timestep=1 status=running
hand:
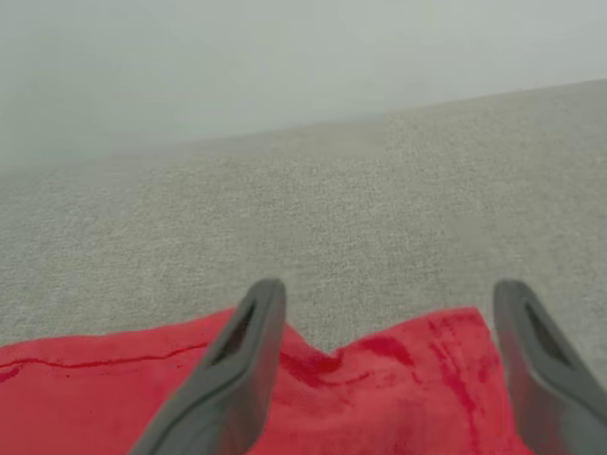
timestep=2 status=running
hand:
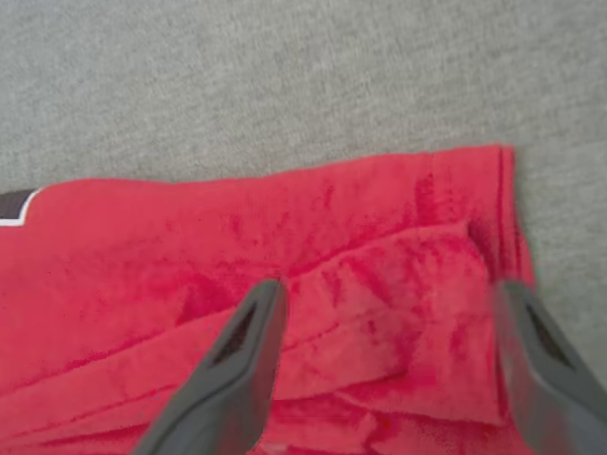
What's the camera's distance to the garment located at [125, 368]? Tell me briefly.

Around 16.8 cm.

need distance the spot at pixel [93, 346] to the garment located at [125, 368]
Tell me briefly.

Best guess: 2.1 cm.

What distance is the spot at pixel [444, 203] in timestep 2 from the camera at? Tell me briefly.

13.7 cm from the camera.

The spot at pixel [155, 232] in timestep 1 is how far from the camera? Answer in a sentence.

I'd say 29.4 cm.

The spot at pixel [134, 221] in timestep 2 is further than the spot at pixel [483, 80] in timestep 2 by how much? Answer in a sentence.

It's 3.3 cm deeper.

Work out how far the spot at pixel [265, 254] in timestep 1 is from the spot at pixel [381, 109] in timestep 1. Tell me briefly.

approx 36.1 cm

